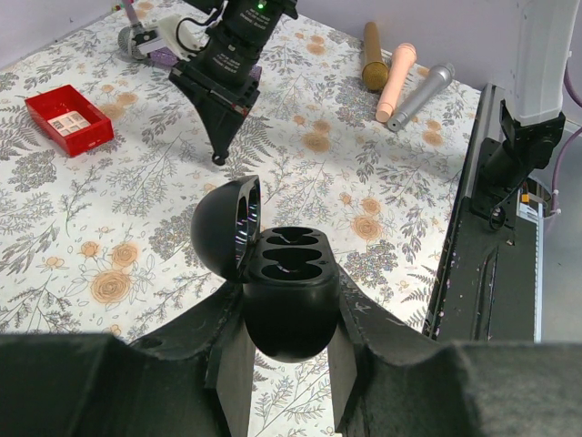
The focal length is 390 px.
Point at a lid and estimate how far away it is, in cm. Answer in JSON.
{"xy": [224, 220], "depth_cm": 11.0}
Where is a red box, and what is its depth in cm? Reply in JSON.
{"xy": [64, 100], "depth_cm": 54.9}
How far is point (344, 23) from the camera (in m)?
0.880
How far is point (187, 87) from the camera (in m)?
0.466
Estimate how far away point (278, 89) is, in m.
0.690
